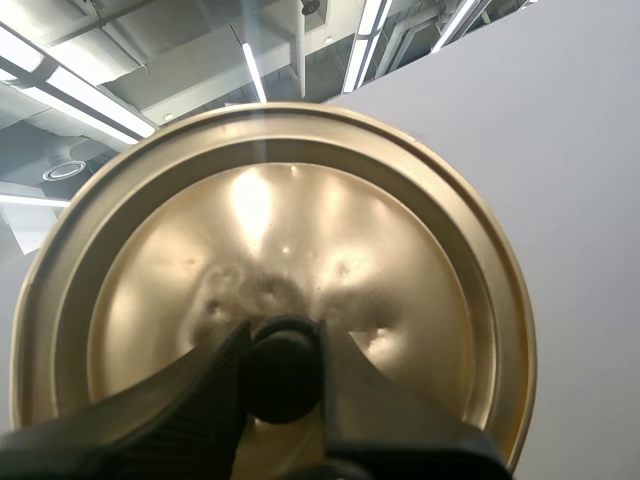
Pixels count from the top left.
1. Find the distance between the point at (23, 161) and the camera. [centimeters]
approx. 245.3cm
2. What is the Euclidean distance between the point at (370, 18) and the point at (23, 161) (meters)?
approx. 2.356m
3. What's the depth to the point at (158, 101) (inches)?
approx. 108.5in
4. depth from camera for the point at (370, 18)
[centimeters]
approx. 232.5cm
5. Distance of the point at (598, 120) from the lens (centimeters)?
approx. 43.8cm
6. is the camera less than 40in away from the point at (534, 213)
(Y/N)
Y
